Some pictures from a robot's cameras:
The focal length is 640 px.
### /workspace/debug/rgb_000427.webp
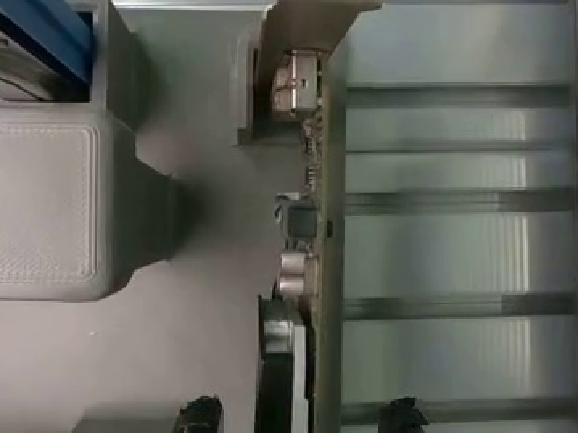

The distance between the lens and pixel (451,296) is 24.2 cm.
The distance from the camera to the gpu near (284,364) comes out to 15.6 cm.
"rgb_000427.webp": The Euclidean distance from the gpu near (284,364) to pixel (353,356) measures 8.9 cm.
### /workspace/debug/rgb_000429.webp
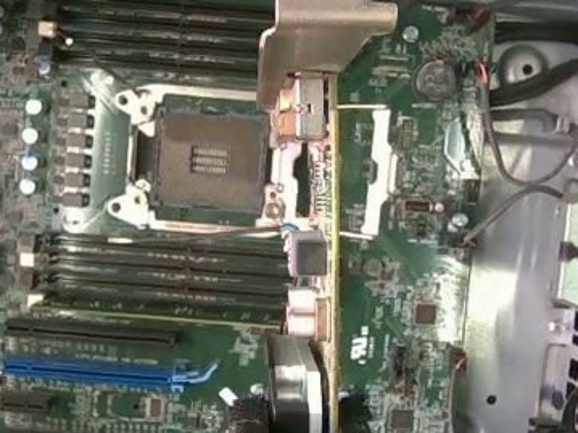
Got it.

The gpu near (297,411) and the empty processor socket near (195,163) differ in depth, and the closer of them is the gpu.
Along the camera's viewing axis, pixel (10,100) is 32.6 cm out.
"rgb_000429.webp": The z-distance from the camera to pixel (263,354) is 33.8 cm.
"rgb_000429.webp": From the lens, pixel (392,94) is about 33.5 cm away.
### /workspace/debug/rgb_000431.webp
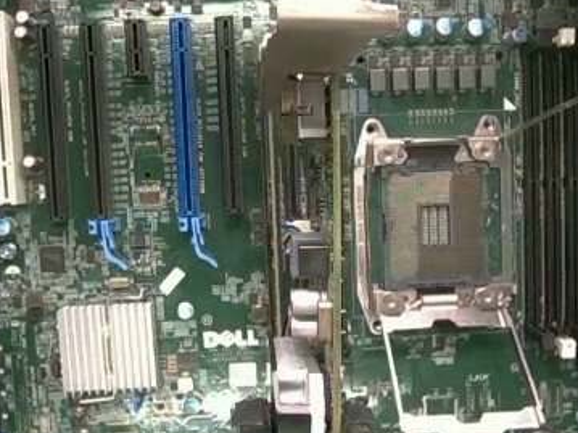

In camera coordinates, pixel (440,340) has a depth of 31.0 cm.
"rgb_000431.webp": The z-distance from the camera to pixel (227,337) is 30.2 cm.
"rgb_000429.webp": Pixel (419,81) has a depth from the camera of 33.1 cm.
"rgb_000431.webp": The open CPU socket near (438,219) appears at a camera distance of 30.6 cm.
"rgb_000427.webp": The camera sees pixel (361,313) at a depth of 24.0 cm.
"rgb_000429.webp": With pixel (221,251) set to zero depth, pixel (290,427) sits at -19.7 cm.
